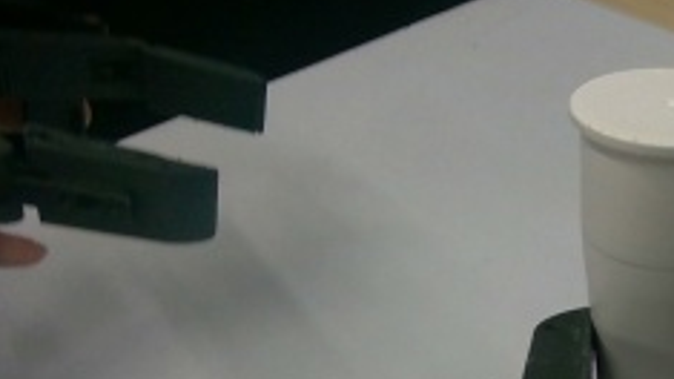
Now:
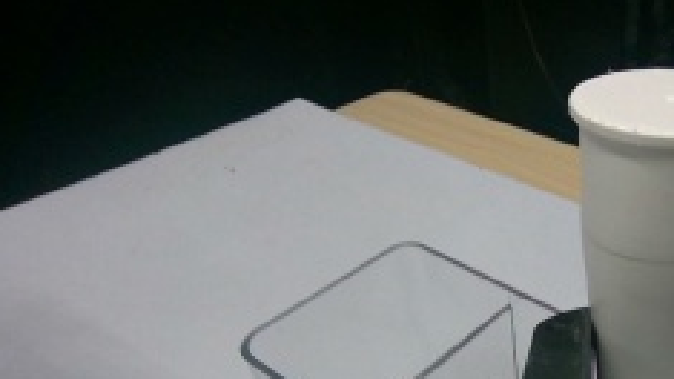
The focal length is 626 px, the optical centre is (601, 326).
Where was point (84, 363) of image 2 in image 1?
[363, 211]
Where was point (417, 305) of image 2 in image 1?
out of view
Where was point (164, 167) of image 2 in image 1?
[414, 41]
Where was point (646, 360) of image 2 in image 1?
moved
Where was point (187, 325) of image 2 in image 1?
[446, 186]
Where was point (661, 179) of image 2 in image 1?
moved
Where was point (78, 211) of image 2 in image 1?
[346, 77]
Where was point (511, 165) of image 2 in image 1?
out of view
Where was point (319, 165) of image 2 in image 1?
[556, 42]
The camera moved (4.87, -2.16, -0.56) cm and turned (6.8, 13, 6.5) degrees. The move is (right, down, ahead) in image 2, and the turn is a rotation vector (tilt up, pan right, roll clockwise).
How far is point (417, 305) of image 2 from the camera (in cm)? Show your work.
Same point in image 1: out of view, so can't triangulate
Depth ≈ 19.6 cm
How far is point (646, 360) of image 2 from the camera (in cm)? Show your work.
Same point in image 1: it moved, so can't triangulate
Depth ≈ 8.7 cm
